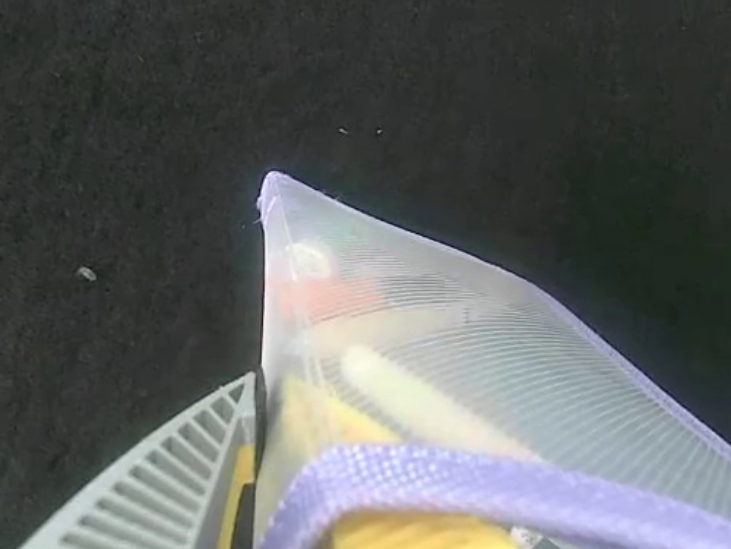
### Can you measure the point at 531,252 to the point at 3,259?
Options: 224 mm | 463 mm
224 mm

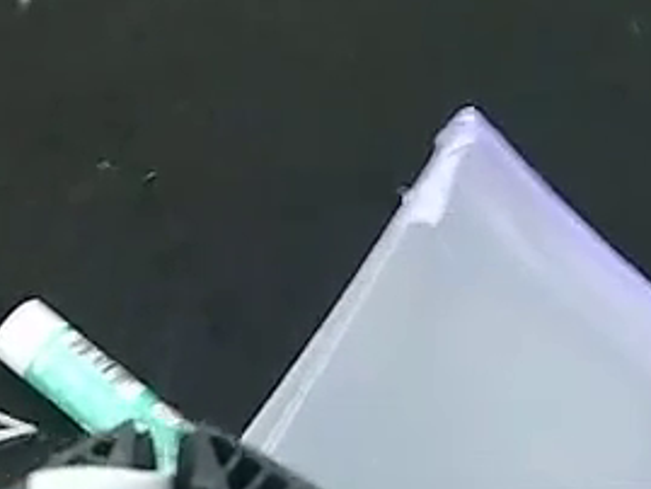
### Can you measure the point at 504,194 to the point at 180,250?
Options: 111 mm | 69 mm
111 mm

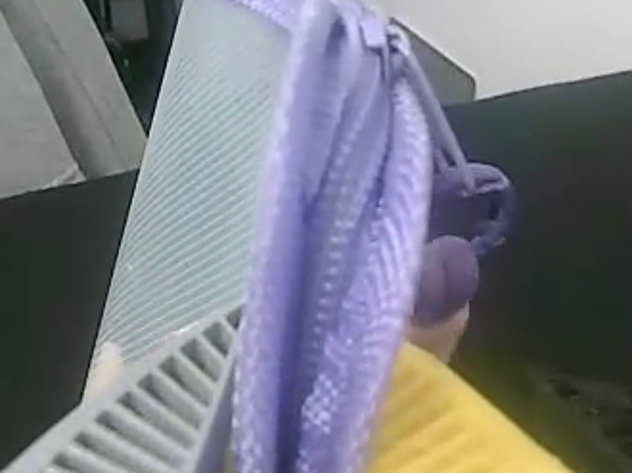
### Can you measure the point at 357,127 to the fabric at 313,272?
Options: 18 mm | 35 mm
18 mm

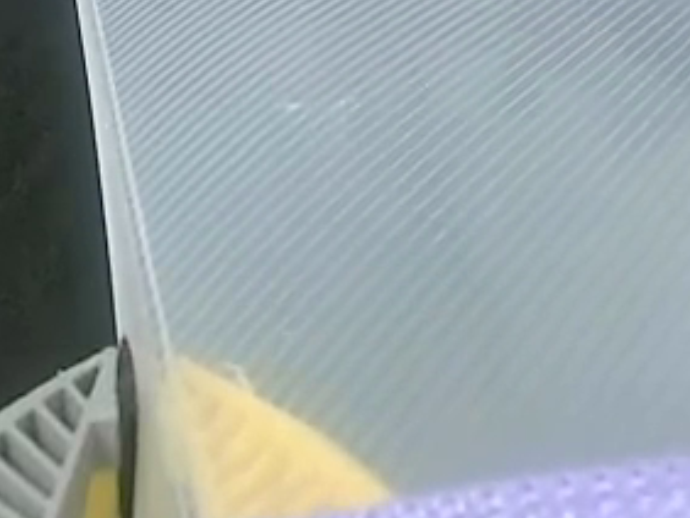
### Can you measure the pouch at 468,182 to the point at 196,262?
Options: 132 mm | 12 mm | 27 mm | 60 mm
60 mm

